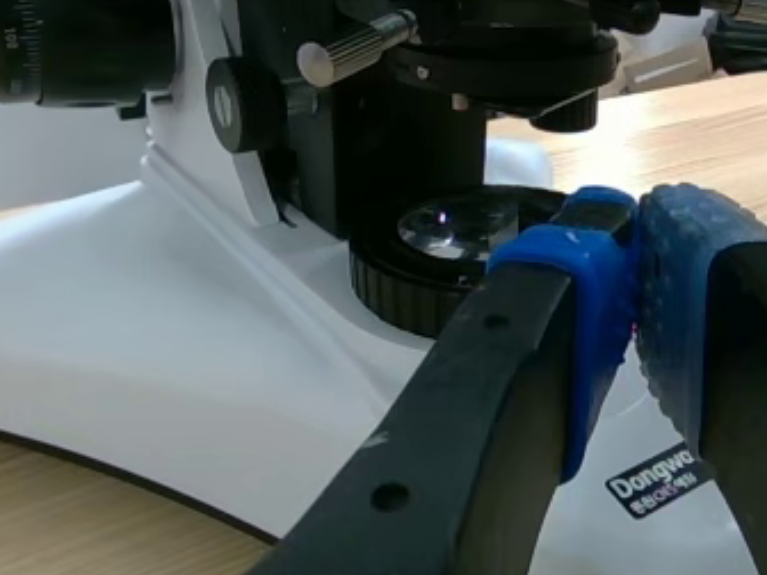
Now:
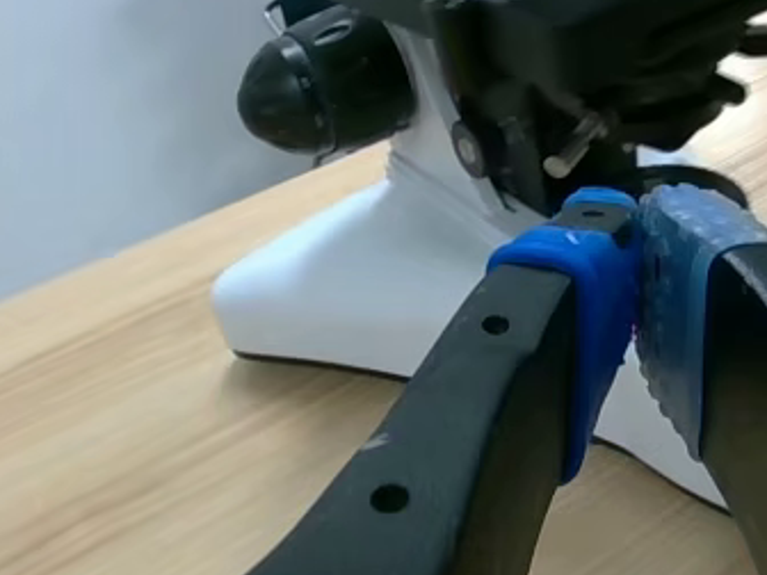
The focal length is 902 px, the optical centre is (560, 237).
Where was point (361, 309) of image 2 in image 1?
[37, 344]
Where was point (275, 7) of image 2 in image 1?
hidden
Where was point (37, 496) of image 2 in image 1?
out of view
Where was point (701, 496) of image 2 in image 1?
out of view
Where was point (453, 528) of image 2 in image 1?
on the gripper
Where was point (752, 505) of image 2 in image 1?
on the gripper
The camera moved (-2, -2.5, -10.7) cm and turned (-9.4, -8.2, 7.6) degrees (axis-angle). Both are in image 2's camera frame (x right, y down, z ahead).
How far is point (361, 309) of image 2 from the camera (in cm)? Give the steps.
Same point in image 1: (37, 344)
Lens distortion: small
With the camera's turn undone = (37, 344) rotated by (9.4, 8.2, -7.6) degrees = (209, 248)
Parallax in x = 209 − 361 = -152 px
Pixels from centre = 209 − 560 = -351 px
Depth = (focal length × move right − pixels from centre × move ahead) ÷ parallax = (902 × (-2) − (-351) × (-10.7)) ÷ (-152) = (-1804 − 3755.7) ÷ (-152) = -5559.7 ÷ (-152) = 36.6 cm
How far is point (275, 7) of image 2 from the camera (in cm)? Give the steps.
Same point in image 1: hidden, so can't triangulate
Depth ≈ 130.2 cm
